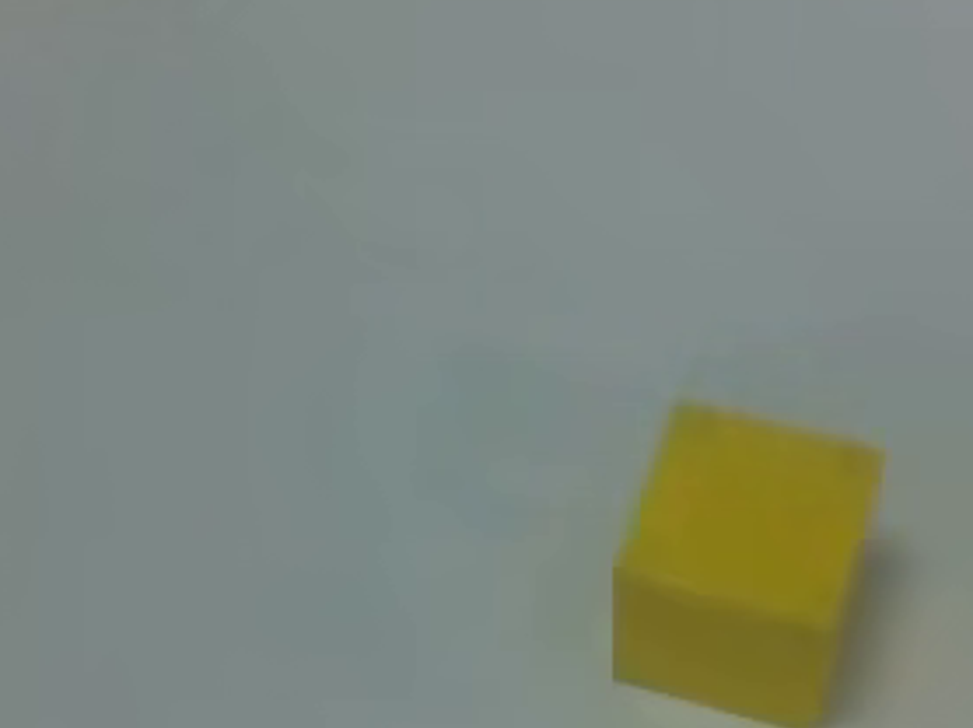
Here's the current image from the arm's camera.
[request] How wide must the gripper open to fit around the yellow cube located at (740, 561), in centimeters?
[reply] 4.0
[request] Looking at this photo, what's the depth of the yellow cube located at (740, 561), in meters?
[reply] 0.372
